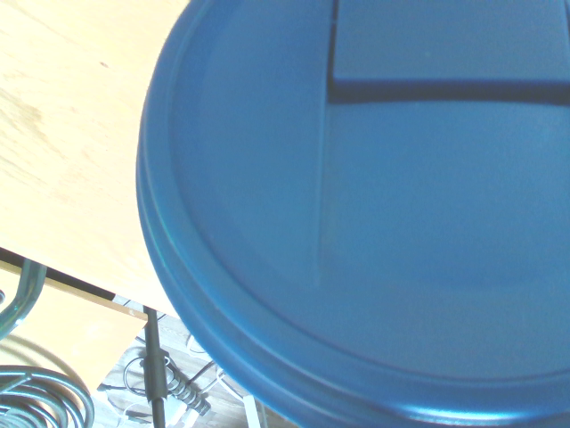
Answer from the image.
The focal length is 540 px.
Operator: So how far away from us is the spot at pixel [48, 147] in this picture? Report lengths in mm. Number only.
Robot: 346
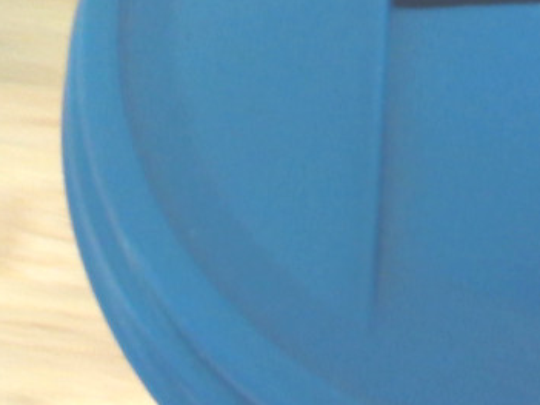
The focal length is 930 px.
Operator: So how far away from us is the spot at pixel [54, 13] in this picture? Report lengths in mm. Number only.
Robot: 484
